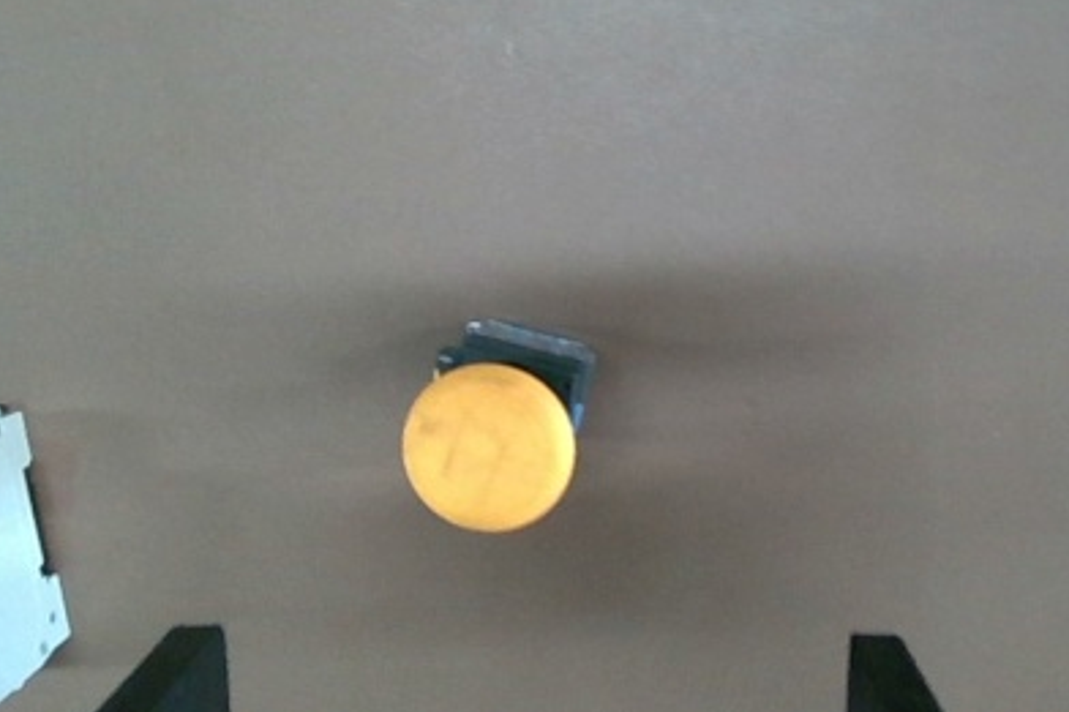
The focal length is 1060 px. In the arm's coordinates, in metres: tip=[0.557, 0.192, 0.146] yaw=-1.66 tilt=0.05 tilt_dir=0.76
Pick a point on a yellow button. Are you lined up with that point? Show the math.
Yellow button: at (486, 429)
Spot straight below the gripper: (594, 433)
Error right in the picture ≈ -0.020 m
Error up in the picture ≈ 0.019 m
Picture right, in the arm's axes = (cos(yaw), sin(yaw)) = (cos(-1.66), sin(-1.66)) = (-0.089, -0.996)
Picture up, in the arm's axes = (-sin(yaw), cos(yaw)) = (0.996, -0.089)
Move = error right * picture right + error up * picture up = -0.020 * (-0.089, -0.996) + 0.019 * (0.996, -0.089) = (0.021, 0.018) m
Goal = tip + move = (0.557, 0.192) + (0.021, 0.018) = (0.578, 0.210) m
Distance to move = sqrt(0.021^2 + 0.018^2) = 0.028 m
Lined up (within 0.02 m)? 0.028 >= 0.02, so no
